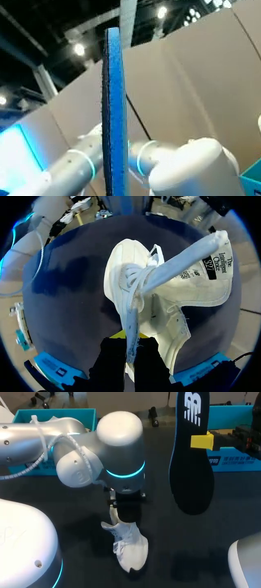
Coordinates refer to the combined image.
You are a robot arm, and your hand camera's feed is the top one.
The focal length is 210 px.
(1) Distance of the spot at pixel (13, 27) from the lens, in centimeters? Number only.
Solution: 418.3
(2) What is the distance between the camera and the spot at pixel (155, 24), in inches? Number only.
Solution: 231.2
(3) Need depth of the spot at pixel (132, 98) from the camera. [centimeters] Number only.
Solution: 176.5
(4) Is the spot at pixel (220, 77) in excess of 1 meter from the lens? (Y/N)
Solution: Y.
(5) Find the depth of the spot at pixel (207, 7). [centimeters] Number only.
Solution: 527.1
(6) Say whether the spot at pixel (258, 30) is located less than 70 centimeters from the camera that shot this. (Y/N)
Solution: N.
